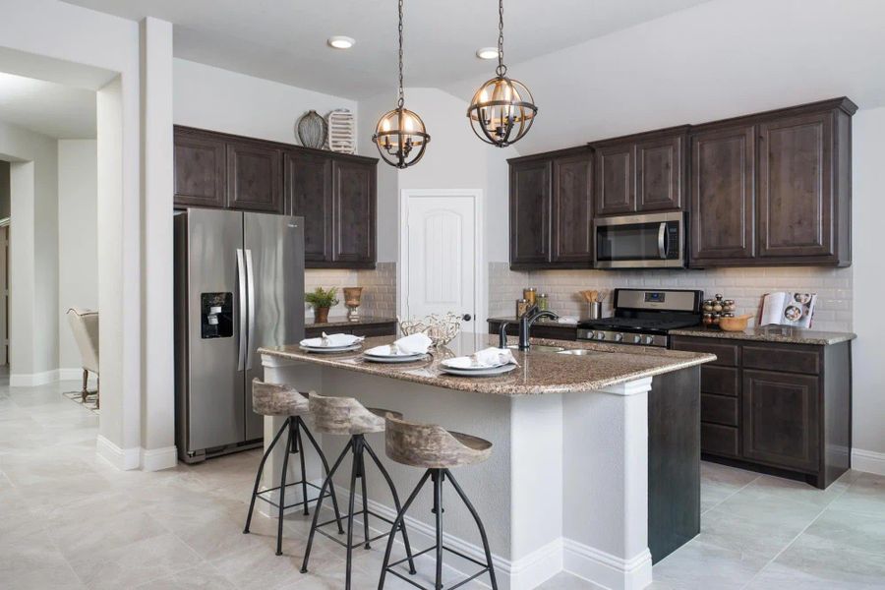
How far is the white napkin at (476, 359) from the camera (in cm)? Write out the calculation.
Endpoints: (440, 363), (512, 353)
Actual size ≈ 29.1 cm
Size in pixels = √((512 − 440)² + (363 − 353)²) = 73 px
Focal length ≈ 630 px
Depth = focal length × actual size / size in pixels = 630 × 29.1 / 73 = 251.1 cm
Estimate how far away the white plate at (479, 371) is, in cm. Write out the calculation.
Endpoints: (440, 370), (517, 367)
Actual size ≈ 29.5 cm
Size in pixels = √((517 − 440)² + (370 − 367)²) = 77 px
Depth = focal length × actual size / size in pixels = 630 × 29.5 / 77 = 241.4 cm
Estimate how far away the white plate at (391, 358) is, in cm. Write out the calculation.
Endpoints: (362, 358), (425, 358)
Actual size ≈ 28.3 cm
Size in pixels = 425 − 362 = 63 px
Depth = focal length × actual size / size in pixels = 630 × 28.3 / 63 = 283.0 cm
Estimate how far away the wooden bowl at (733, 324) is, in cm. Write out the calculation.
Endpoints: (718, 321), (750, 318)
Actual size ≈ 22.4 cm
Size in pixels = √((750 − 718)² + (321 − 318)²) = 32 px
Depth = focal length × actual size / size in pixels = 630 × 22.4 / 32 = 441.0 cm
